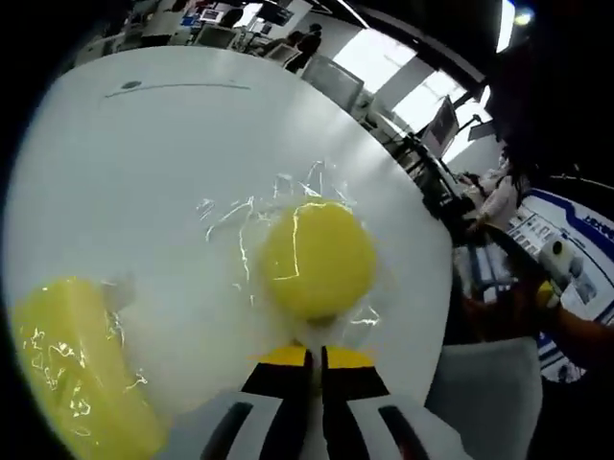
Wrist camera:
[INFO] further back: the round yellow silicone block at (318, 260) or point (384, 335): Point (384, 335)
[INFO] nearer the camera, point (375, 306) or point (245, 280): Point (245, 280)
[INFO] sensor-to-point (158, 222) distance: 11 centimetres
